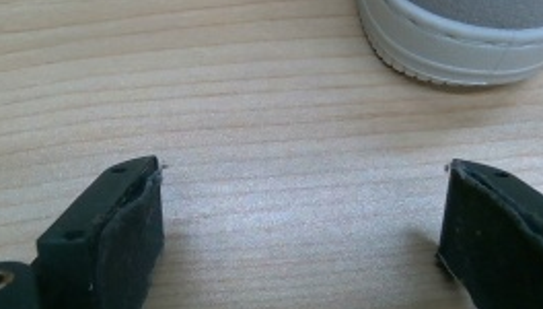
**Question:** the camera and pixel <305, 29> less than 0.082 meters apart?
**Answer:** No

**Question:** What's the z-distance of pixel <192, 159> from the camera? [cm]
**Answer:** Approx. 11.8 centimeters

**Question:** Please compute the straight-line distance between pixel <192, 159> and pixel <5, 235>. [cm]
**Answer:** Approx. 4.9 centimeters

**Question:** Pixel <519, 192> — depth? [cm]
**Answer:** Approx. 7.7 centimeters

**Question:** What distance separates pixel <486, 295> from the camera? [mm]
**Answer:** Approx. 77 millimeters

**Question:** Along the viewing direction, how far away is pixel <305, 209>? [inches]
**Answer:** Approx. 4.4 inches

